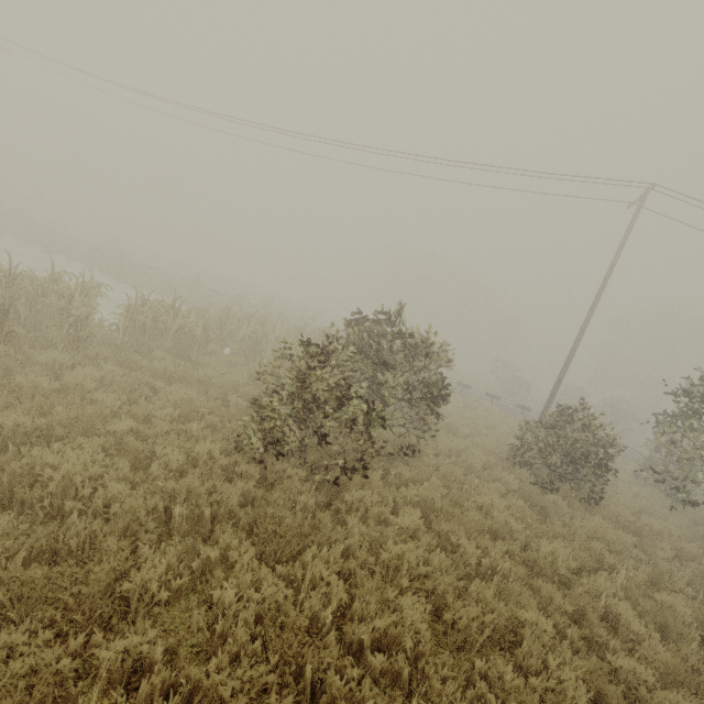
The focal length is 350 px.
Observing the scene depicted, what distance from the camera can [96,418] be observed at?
6.14 metres

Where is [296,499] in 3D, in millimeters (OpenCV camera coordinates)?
(-909, 2420, 5758)

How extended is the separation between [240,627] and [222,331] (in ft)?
38.6

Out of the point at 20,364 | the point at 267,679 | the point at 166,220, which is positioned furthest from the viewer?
the point at 166,220

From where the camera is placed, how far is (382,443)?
7273mm

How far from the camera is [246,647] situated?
323 centimetres

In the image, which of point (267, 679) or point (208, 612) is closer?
point (267, 679)

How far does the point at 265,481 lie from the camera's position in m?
6.45

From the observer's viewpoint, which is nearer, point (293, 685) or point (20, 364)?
point (293, 685)

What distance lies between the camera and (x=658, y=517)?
10.9 meters

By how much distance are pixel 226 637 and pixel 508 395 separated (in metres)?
34.8

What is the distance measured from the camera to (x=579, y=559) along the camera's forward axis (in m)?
6.82

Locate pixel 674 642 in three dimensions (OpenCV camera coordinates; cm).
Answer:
(496, 447, 541)

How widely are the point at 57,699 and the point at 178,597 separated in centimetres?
131

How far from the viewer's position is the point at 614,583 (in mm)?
6410

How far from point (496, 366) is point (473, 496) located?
3436cm

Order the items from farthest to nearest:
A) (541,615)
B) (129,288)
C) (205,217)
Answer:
(205,217) → (129,288) → (541,615)

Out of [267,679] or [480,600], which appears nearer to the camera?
[267,679]

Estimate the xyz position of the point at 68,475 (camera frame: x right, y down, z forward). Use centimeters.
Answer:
(-341, 149, 424)
